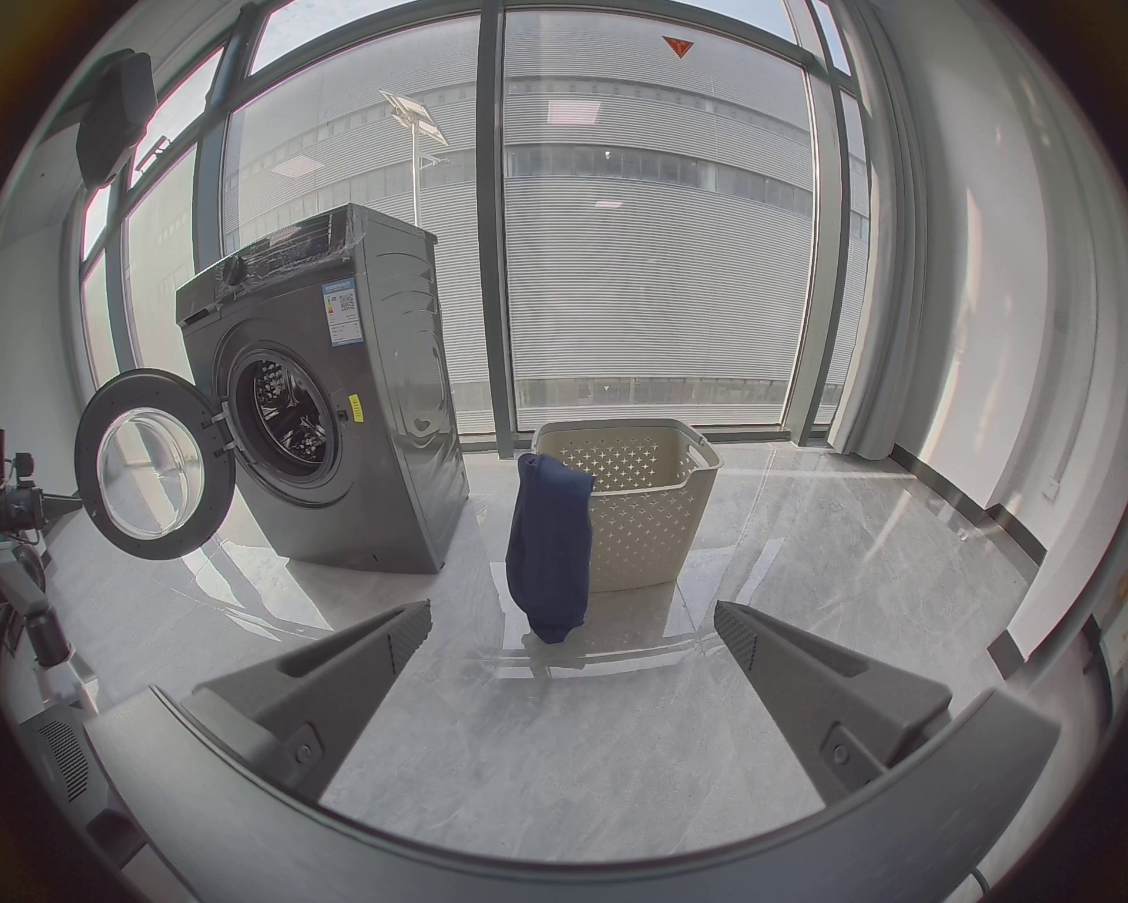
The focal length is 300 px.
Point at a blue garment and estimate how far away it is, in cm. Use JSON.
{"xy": [549, 548], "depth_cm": 52.6}
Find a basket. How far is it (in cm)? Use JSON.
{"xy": [635, 492], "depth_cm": 54.5}
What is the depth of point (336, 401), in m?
0.498
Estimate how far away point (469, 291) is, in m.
1.079
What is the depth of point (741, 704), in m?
0.431
